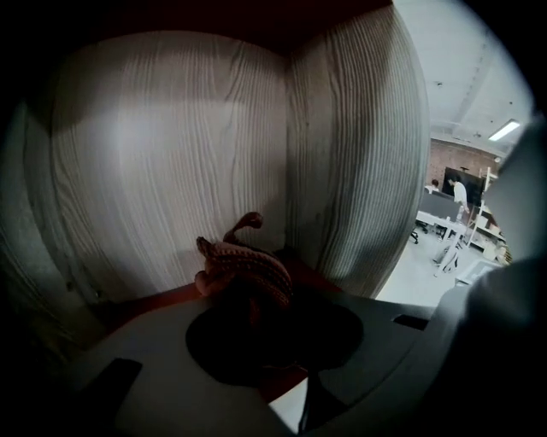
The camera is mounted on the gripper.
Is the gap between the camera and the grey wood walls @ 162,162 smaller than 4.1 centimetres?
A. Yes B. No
B
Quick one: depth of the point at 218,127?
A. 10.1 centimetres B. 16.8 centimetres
A
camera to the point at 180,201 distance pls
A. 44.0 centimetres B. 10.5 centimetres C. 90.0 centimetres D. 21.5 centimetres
B
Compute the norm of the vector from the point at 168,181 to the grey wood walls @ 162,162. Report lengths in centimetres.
1.7 centimetres
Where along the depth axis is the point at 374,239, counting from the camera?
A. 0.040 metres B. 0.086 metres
B
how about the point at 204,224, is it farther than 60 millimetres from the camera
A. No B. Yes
B
